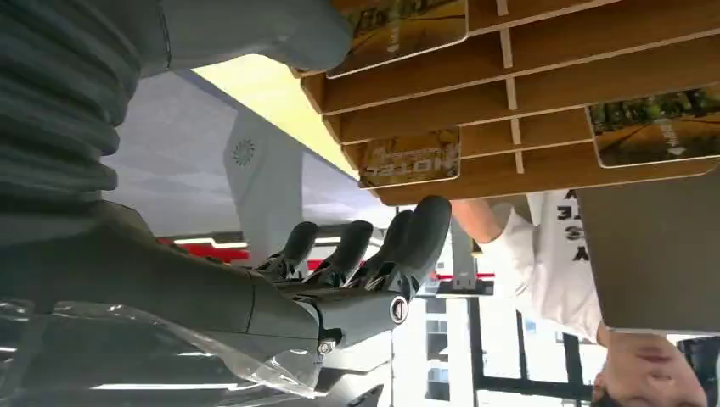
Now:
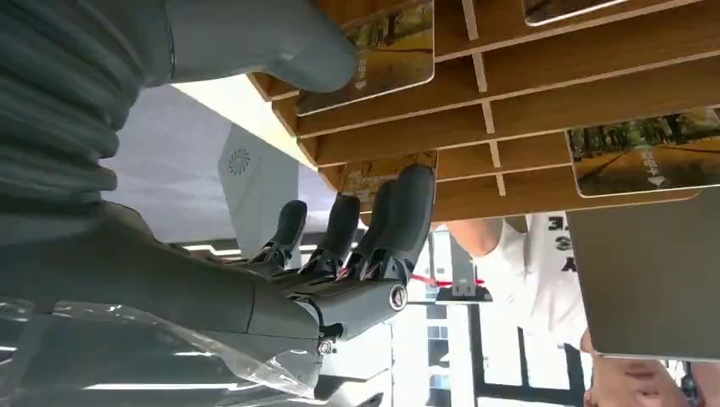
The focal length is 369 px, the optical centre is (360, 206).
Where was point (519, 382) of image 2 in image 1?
[518, 375]
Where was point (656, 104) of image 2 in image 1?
[676, 79]
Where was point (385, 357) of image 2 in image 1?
[385, 350]
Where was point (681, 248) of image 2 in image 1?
[691, 229]
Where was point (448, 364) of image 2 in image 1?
[447, 357]
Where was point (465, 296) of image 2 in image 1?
[466, 289]
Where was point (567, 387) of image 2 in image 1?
[566, 380]
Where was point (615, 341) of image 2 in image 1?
[626, 317]
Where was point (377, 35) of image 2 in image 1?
[410, 7]
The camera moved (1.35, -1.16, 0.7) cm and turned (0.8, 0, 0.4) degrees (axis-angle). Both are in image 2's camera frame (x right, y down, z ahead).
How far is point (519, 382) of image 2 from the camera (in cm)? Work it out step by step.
In image 1: (518, 375)
Lens distortion: small
With the camera's turn undone = (518, 375) rotated by (-0.8, 0, -0.4) degrees = (520, 380)
Parallax in y = 380 - 382 = -2 px, too small to triangulate
Depth by eye ≈ 438.8 cm
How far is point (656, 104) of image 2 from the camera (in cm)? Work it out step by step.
In image 1: (676, 79)
Lens distortion: small
With the camera's turn undone = (676, 79) rotated by (-0.8, 0, -0.4) degrees = (674, 83)
Parallax in y = 83 - 104 = -21 px
Pixels from centre = 83 - 206 = -123 px
Depth = (focal length · move down - pixels from centre · move ahead) / parallax = (369 · (-1.16) - (-123) · 0.7) / (-21) = (-428.04 - (-86.1)) / (-21) = -341.94 / (-21) = 16.3 cm
